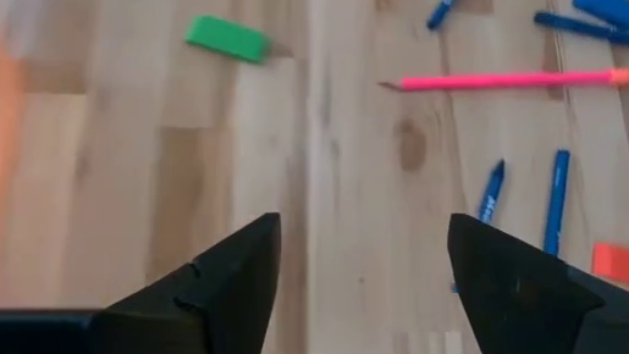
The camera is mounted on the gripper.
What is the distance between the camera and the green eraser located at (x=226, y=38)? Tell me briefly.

It's about 24.9 cm away.

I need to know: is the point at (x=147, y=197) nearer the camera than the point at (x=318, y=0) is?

yes

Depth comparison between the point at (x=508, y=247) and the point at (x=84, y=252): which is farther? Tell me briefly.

the point at (x=84, y=252)

